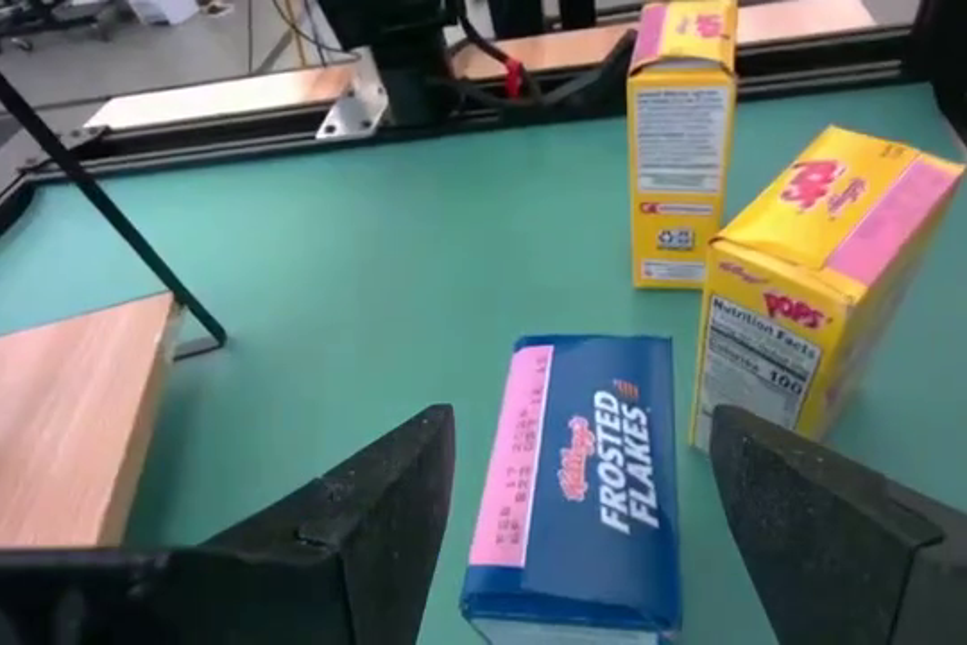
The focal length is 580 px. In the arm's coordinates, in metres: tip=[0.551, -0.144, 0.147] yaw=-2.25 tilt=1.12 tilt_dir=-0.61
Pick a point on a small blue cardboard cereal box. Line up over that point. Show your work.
Small blue cardboard cereal box: at (572, 572)
Where the gripper would land: (591, 473)
Offset right in the picture ≈ -0.005 m
Offset up in the picture ≈ -0.019 m
Picture right, in the arm's axes = (cos(yaw), sin(yaw)) = (cos(-2.25), sin(-2.25)) = (-0.628, -0.778)
Picture up, in the arm's axes = (-sin(yaw), cos(yaw)) = (0.778, -0.628)
Move = offset right × picture right + offset up × picture up = -0.005 × (-0.628, -0.778) + (-0.019) × (0.778, -0.628) = (-0.012, 0.016) m
New position = tip + move = (0.551, -0.144) + (-0.012, 0.016) = (0.539, -0.128) m
Distance to move = √((-0.012)² + 0.016²) = 0.02000 m
Lined up already (within 0.02 m)? 0.02000 ≥ 0.02, so no
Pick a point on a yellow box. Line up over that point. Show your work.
Yellow box: at (683, 83)
Where the gripper would land: (591, 473)
Offset right in the picture ≈ 0.047 m
Offset up in the picture ≈ 0.163 m
Picture right, in the arm's axes = (cos(yaw), sin(yaw)) = (cos(-2.25), sin(-2.25)) = (-0.628, -0.778)
Picture up, in the arm's axes = (-sin(yaw), cos(yaw)) = (0.778, -0.628)
Move = offset right × picture right + offset up × picture up = 0.047 × (-0.628, -0.778) + 0.163 × (0.778, -0.628) = (0.097, -0.139) m
New position = tip + move = (0.551, -0.144) + (0.097, -0.139) = (0.648, -0.283) m
Distance to move = √(0.097² + (-0.139)²) = 0.169 m
Lined up already (within 0.02 m)? 0.169 ≥ 0.02, so no
